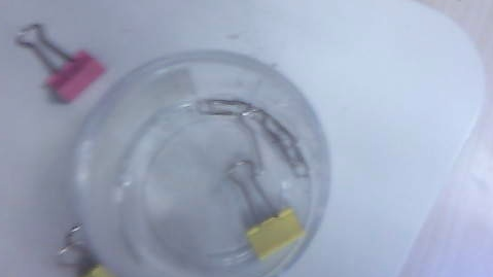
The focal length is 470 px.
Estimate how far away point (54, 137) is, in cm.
24.0
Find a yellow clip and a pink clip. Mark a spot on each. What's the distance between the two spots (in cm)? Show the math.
Yellow clip: pixel (274, 232), depth ≈ 23.0 cm
Pink clip: pixel (72, 74), depth ≈ 24.1 cm
Difference across the image ≈ 13.0 cm
Depth difference = 24.1 - 23.0 = 1.1 cm
Distance = √(difference across the image² + depth difference²) = √(13.0² + 1.1²) = 13.0 cm
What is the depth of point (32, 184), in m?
0.234
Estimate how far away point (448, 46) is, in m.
0.266
